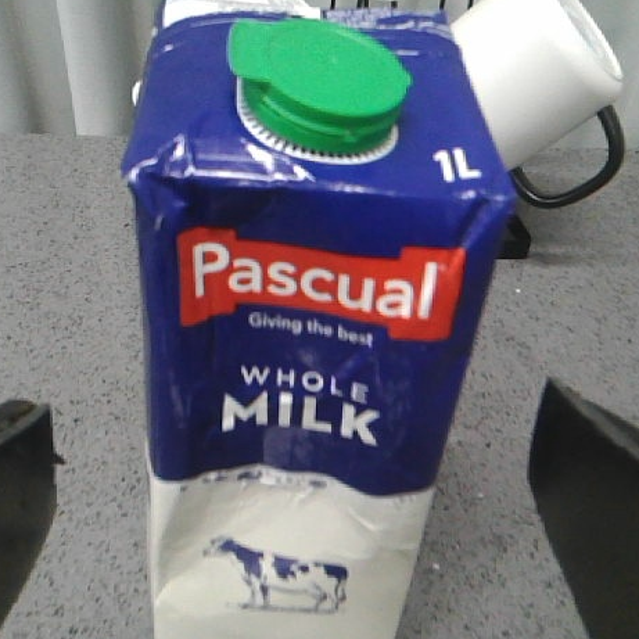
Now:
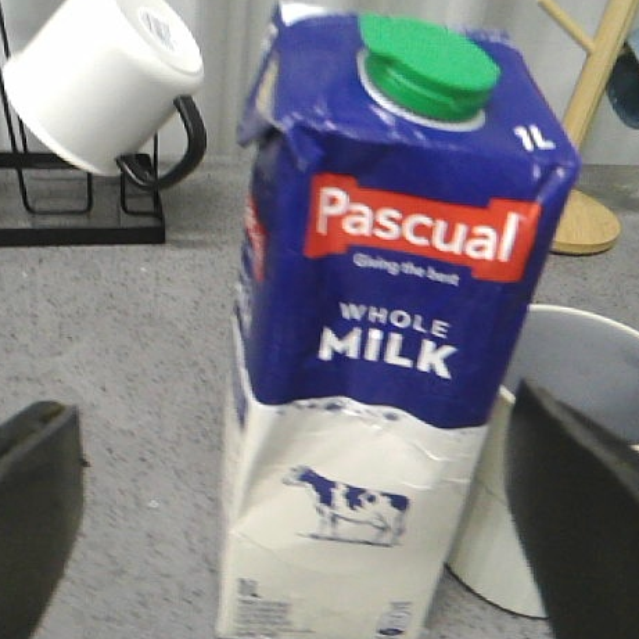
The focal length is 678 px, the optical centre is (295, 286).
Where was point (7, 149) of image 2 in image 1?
hidden
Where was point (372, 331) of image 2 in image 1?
moved
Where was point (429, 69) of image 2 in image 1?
moved
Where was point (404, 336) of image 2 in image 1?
moved
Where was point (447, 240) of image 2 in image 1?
moved
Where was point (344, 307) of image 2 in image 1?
moved
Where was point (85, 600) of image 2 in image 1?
out of view
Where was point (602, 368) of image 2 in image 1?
out of view
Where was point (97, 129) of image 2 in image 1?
[507, 144]
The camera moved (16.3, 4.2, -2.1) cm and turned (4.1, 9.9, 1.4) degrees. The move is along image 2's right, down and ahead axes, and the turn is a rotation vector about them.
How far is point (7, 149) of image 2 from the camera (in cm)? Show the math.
In image 1: hidden, so can't triangulate
Depth ~ 54.0 cm
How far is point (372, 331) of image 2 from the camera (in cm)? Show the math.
In image 1: it moved, so can't triangulate
Depth ~ 17.4 cm
